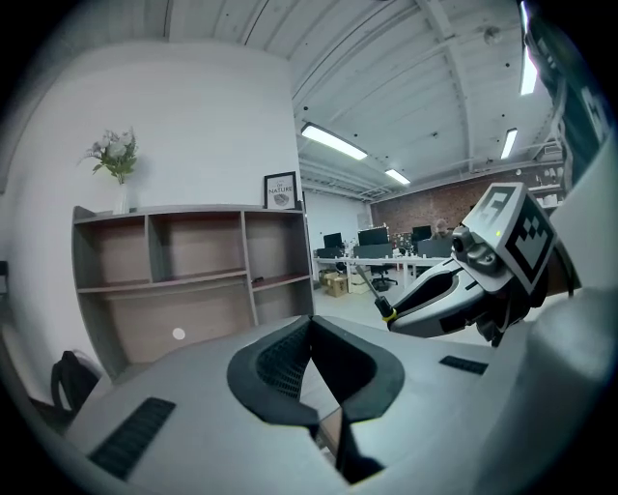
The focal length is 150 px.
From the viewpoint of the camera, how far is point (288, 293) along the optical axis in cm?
71.2

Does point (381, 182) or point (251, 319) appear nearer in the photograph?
point (251, 319)

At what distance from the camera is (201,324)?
0.48m

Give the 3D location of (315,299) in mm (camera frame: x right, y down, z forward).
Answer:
(153, 1105, 2983)

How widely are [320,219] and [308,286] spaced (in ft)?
11.92

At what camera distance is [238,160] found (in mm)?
592

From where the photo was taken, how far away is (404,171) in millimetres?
3370

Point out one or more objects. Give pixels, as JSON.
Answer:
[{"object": "plant", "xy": [117, 160]}]

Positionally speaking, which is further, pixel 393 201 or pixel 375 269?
pixel 393 201

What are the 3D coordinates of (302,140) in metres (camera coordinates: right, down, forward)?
(-0.085, -1.699, 2.023)

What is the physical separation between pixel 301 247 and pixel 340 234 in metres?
2.77

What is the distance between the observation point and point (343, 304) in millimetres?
2607

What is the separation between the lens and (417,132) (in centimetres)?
187.7

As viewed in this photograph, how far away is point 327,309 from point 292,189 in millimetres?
2301

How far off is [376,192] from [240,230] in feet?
17.49

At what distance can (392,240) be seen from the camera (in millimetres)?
2378

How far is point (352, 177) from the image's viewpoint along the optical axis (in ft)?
11.14

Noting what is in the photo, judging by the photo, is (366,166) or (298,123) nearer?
(298,123)
